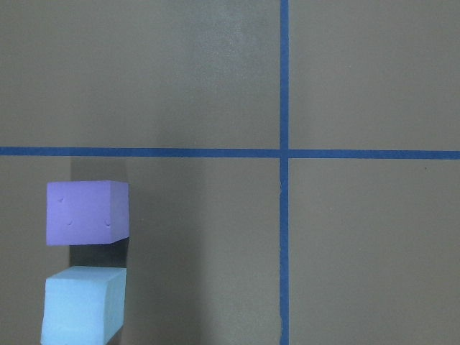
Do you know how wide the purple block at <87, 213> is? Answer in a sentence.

The breadth of the purple block at <87, 213> is about 8.0 cm.

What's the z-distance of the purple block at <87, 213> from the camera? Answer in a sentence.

The purple block at <87, 213> is at a depth of 31.7 cm.

